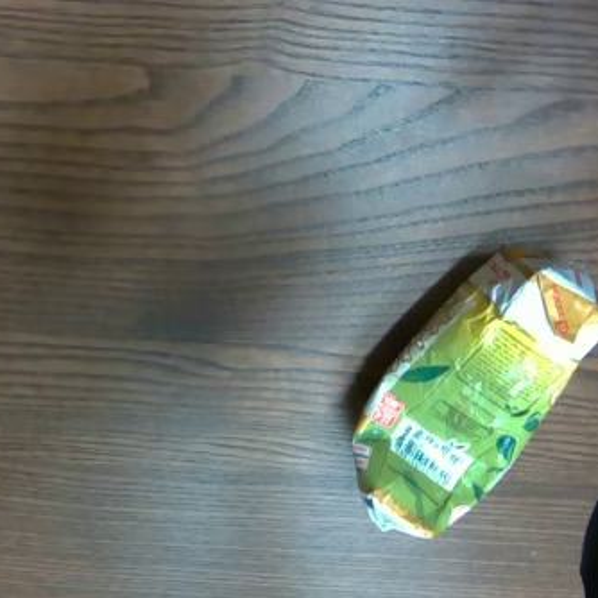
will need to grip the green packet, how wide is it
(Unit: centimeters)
6.4 cm

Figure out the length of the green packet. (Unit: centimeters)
14.0 cm

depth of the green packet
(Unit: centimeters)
24.5 cm

